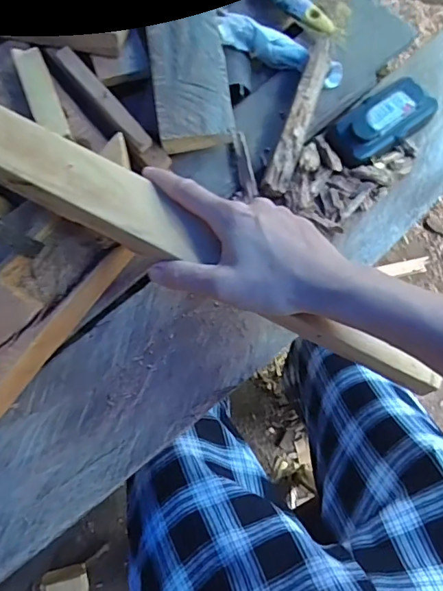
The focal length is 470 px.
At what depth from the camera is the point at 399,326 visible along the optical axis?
0.886ft

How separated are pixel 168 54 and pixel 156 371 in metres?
0.28

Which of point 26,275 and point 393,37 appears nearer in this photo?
point 26,275

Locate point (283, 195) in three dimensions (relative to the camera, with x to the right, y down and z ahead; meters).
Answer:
(0.055, -0.089, 0.418)

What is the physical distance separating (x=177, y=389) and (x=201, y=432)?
134 mm

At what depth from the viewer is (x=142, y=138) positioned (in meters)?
0.40

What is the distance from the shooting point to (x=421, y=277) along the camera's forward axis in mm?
1105

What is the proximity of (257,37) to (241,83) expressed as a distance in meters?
0.05

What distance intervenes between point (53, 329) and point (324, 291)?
0.661 feet

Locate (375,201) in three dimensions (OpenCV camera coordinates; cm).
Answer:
(14.1, -8.6, 43.0)

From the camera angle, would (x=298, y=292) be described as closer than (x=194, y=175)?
Yes

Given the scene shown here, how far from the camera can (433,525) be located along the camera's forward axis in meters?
0.37

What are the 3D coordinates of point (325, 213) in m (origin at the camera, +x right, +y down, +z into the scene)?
(0.093, -0.074, 0.421)

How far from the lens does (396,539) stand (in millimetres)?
369

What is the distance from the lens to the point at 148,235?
1.080ft

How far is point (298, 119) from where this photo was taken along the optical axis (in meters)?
0.42

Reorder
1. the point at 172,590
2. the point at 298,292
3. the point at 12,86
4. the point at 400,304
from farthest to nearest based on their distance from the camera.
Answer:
the point at 12,86 > the point at 172,590 > the point at 298,292 > the point at 400,304

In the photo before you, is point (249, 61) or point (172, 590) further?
point (249, 61)

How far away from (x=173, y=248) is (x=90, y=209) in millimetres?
64

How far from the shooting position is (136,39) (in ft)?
1.47

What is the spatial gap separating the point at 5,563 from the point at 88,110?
1.246 feet

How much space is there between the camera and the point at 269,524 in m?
0.40

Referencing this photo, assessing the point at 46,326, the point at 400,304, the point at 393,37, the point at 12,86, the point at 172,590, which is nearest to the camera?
the point at 400,304
